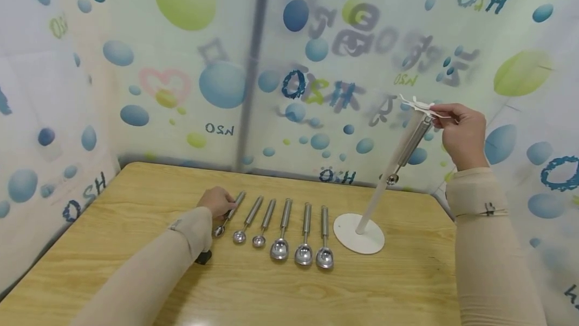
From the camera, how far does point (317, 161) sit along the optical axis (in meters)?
0.817

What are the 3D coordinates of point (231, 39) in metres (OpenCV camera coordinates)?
(-0.132, -0.313, 0.578)

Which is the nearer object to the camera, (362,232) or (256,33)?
(256,33)

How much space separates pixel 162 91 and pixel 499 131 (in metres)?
0.906

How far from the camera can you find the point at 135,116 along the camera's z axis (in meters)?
0.687

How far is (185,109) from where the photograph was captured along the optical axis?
2.254 ft

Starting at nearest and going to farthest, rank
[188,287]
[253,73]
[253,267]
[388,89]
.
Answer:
[188,287] → [253,267] → [253,73] → [388,89]

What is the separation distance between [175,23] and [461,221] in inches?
27.91

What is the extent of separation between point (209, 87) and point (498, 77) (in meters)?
0.747

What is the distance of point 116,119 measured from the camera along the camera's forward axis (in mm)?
676

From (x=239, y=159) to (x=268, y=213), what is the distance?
0.705 feet

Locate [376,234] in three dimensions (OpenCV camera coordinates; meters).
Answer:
(0.231, 0.208, 0.683)

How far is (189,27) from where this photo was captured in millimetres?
571

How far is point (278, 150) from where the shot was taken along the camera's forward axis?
78.8 centimetres

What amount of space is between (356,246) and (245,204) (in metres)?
0.305

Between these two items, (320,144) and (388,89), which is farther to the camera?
(320,144)

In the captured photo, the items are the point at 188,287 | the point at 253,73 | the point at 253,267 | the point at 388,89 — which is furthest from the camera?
the point at 388,89

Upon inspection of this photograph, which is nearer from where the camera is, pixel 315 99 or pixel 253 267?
pixel 253 267

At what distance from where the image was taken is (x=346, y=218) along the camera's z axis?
714 millimetres

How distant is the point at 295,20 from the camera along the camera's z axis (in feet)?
1.845

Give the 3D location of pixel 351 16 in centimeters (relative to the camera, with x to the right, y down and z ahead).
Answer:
(14.4, -37.9, 57.5)

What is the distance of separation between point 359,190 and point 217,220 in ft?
1.519

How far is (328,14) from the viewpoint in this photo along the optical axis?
0.580 m
